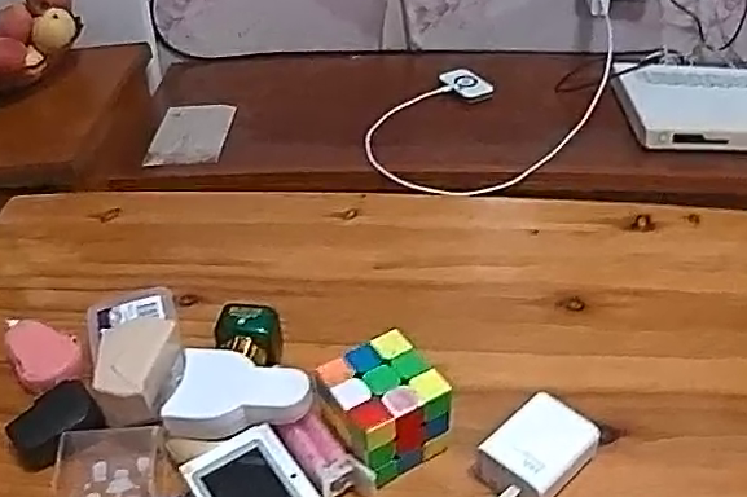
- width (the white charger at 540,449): 62 mm
